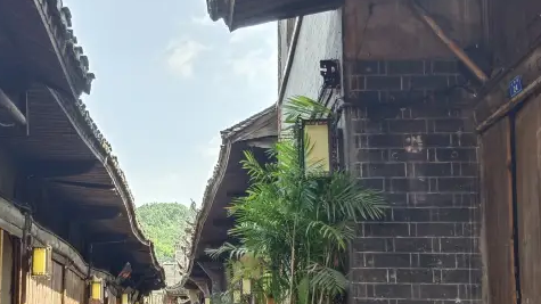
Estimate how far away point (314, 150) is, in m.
5.809
